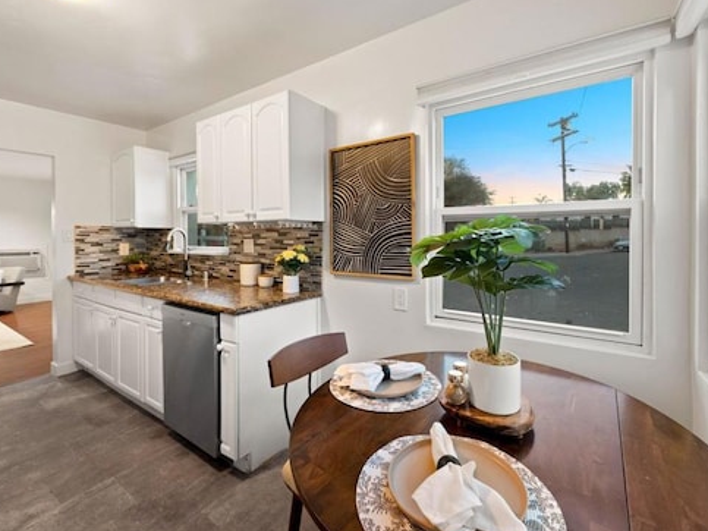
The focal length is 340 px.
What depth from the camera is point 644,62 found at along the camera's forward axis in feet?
4.13

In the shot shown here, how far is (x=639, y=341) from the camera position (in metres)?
1.36

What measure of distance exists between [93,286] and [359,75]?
2755 mm

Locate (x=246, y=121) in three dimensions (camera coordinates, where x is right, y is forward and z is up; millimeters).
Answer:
(-693, 2284, 964)

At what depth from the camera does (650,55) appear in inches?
48.6

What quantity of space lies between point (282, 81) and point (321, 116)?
0.56m

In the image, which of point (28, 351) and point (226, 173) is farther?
point (28, 351)

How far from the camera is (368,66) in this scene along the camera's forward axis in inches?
79.8

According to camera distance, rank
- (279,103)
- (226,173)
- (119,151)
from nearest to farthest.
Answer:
1. (279,103)
2. (226,173)
3. (119,151)

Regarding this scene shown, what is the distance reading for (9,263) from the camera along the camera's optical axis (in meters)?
6.86

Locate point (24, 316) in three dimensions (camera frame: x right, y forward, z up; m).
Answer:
(-5.00, 5.68, -0.74)

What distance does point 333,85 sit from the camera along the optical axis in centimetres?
220

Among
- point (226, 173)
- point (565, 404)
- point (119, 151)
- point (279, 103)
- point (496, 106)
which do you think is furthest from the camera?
point (119, 151)

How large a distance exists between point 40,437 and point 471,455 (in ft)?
9.00

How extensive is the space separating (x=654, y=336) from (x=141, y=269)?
401 centimetres

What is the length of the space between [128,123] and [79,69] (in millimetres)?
1254

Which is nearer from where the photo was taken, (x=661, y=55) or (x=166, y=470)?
(x=661, y=55)

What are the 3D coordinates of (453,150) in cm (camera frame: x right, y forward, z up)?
(56, 184, 64)

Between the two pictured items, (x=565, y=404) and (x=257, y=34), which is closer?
(x=565, y=404)

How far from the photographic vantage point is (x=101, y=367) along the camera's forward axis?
2.96m

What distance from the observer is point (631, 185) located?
1.36 m

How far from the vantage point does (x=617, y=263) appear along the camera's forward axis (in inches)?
56.0

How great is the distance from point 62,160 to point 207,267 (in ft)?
5.47
